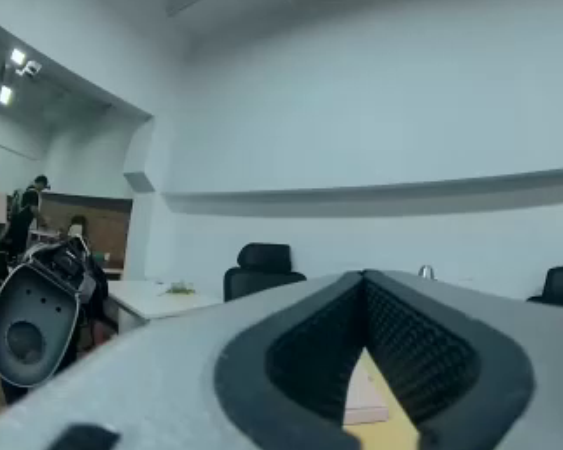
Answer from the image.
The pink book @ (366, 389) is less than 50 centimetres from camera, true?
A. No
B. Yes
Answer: A.
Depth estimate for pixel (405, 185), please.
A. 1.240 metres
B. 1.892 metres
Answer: A.
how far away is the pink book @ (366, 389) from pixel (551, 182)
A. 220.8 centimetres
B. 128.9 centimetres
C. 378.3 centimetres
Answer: B.
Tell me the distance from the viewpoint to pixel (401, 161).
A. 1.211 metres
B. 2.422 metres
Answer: A.
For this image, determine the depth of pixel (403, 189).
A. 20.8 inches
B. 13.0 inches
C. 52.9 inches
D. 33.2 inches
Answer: C.
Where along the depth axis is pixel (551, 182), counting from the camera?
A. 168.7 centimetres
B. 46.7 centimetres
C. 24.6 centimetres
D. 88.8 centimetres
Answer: D.
